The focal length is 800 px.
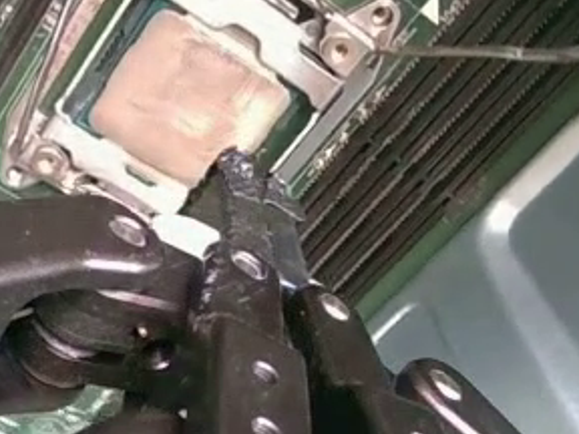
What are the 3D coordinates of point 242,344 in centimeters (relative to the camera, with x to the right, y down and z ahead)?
(-0.6, 1.5, 9.5)

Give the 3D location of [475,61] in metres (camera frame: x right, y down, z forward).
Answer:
(0.048, -0.041, 0.219)

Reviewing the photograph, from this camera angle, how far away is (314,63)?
0.211 metres

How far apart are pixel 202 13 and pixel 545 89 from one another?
96 millimetres

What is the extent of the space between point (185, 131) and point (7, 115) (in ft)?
0.163

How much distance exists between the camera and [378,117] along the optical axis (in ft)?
0.742

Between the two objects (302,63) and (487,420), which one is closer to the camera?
(487,420)

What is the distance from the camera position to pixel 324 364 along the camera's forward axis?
110mm

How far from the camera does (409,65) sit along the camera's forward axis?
22.1cm

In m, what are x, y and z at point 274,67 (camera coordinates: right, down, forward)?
(-0.004, -0.038, 0.209)

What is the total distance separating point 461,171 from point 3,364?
164mm

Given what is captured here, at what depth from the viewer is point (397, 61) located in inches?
8.66

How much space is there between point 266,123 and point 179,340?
0.115 metres

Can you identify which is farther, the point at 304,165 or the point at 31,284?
the point at 304,165

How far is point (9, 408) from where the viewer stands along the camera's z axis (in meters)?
0.100

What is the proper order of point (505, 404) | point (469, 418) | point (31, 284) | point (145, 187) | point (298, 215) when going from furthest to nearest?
point (145, 187) → point (505, 404) → point (298, 215) → point (469, 418) → point (31, 284)

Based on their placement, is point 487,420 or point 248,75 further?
point 248,75

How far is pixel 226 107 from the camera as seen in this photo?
0.696ft

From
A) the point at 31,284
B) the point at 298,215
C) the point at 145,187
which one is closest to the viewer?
the point at 31,284

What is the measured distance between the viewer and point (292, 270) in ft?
0.445

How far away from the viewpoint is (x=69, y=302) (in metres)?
0.102

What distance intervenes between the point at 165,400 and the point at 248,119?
5.05 inches

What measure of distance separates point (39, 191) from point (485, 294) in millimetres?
130
